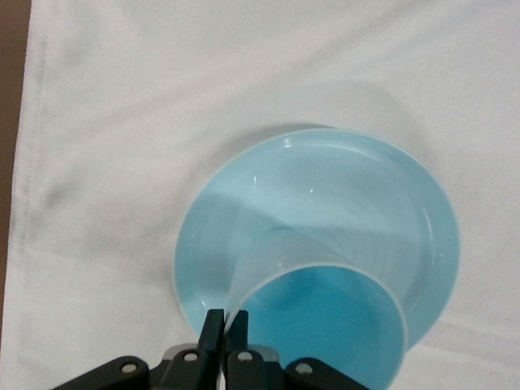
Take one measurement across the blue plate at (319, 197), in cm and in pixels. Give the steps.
True size ≈ 18.4 cm
Edge pixels: (183, 223), (457, 244)
Size in pixels = sqrt((457 - 183)^2 + (244 - 223)^2) = 275 px
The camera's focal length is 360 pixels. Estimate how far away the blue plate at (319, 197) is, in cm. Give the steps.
Depth = focal length * true size / size in pixels = 360 * 18.4 / 275 = 24.1 cm
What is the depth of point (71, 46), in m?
0.201
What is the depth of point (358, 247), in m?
0.240
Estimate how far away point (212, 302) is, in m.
0.248
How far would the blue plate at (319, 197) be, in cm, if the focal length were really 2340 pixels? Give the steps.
Depth = focal length * true size / size in pixels = 2340 * 18.4 / 275 = 156.6 cm
